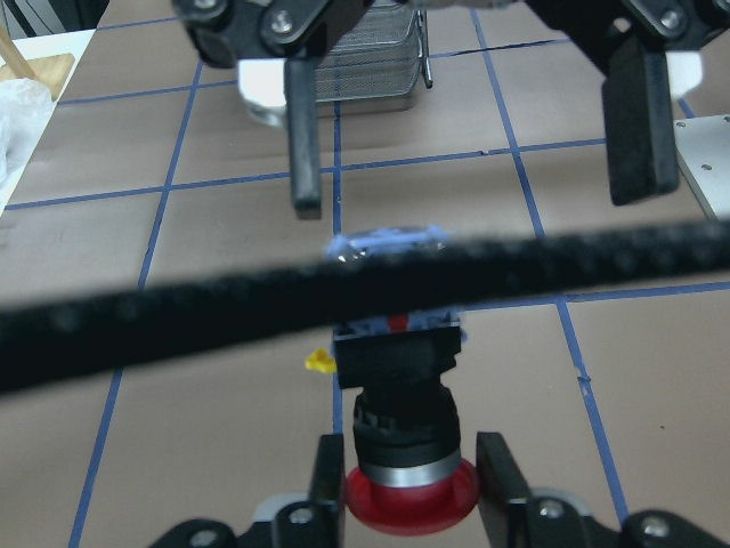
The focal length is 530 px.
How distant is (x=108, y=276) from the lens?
0.65 m

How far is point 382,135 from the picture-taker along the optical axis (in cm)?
74.6

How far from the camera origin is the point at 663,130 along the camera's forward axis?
13.8cm

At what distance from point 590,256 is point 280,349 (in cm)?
47.6

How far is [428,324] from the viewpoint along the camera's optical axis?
12.9 cm

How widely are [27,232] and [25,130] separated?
24.5 centimetres

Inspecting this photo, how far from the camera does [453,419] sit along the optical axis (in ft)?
0.46

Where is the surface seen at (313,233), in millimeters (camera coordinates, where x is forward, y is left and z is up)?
(654, 68, 53)

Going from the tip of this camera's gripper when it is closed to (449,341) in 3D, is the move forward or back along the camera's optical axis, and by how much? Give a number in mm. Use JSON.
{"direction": "back", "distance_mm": 30}

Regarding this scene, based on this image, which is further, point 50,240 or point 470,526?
point 50,240

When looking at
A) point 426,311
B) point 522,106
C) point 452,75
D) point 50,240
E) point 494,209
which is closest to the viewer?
point 426,311

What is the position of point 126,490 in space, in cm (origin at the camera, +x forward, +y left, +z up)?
(49.3, 22.6, -20.0)

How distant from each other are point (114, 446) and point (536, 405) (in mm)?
411

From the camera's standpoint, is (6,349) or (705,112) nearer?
(6,349)

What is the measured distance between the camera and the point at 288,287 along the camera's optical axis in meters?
0.11

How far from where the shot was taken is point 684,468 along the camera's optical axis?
45.3cm

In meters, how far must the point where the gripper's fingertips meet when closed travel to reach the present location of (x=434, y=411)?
0.04

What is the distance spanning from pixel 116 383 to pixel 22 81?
680 mm

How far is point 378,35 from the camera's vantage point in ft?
2.40

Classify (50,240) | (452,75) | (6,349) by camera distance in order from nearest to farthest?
(6,349) < (50,240) < (452,75)

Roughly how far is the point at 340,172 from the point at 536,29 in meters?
0.43

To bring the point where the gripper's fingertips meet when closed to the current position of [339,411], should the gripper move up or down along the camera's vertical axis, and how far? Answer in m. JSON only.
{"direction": "down", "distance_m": 0.074}

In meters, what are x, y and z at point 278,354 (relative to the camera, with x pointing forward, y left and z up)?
(0.560, 0.094, -0.083)

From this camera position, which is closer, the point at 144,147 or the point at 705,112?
the point at 705,112

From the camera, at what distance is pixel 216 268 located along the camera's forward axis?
63.7cm

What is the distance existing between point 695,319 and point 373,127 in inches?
18.48

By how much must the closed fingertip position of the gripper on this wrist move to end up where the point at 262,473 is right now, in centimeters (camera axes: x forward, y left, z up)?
(32.8, 11.0, -12.4)
